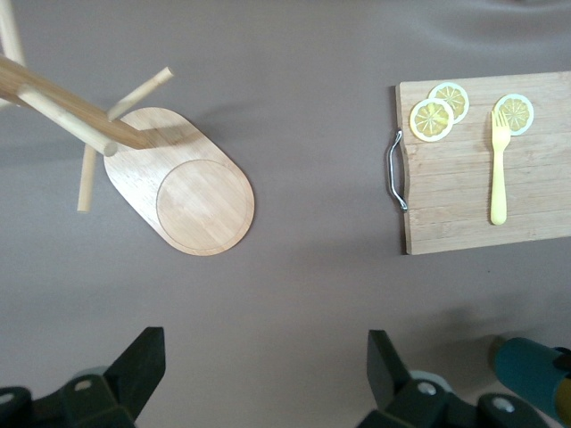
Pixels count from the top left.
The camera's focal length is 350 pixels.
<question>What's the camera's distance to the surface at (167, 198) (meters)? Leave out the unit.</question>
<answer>0.453</answer>
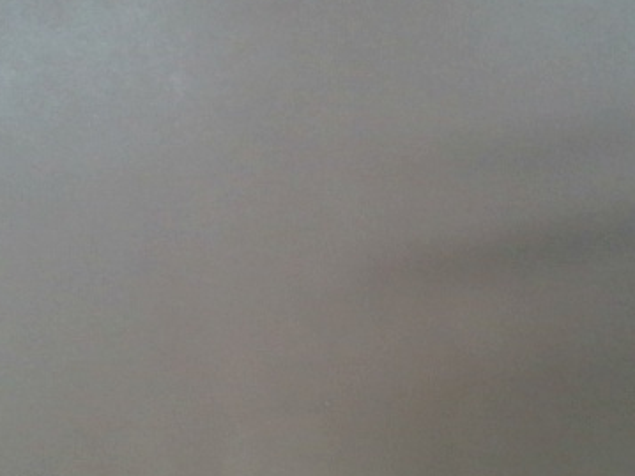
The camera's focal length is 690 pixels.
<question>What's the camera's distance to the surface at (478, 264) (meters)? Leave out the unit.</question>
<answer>0.642</answer>
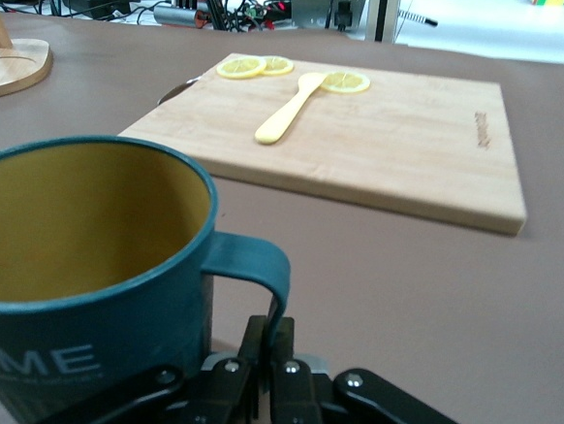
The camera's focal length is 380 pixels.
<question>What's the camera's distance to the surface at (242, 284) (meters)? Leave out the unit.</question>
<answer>0.225</answer>
